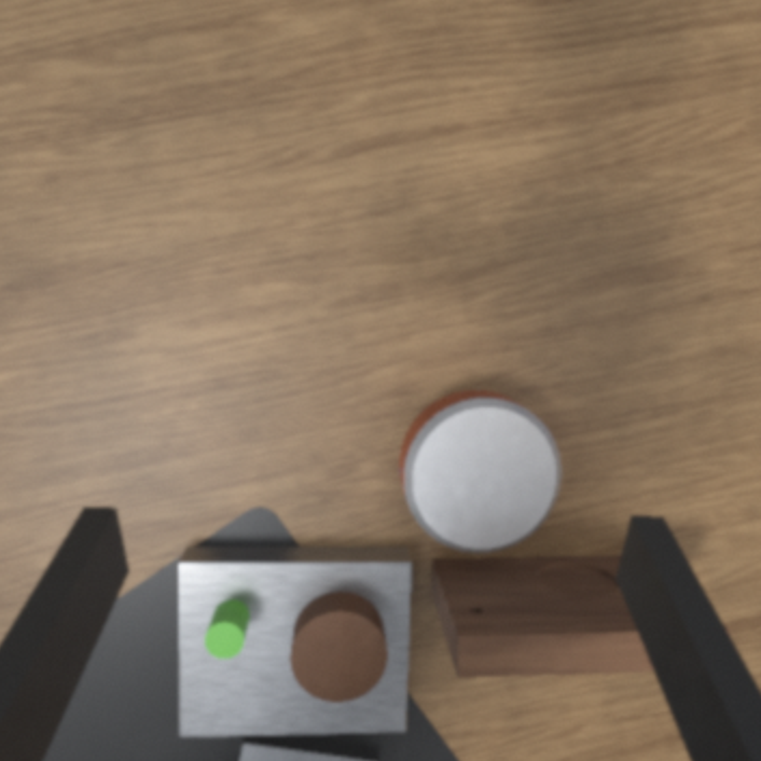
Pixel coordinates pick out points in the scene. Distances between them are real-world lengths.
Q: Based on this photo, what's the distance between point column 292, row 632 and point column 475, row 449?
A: 5.7 inches.
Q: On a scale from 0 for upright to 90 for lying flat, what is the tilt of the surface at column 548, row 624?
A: 1°.
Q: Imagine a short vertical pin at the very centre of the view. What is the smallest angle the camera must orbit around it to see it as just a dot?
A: 10°.
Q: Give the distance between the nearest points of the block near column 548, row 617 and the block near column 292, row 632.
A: 0.6 inches.
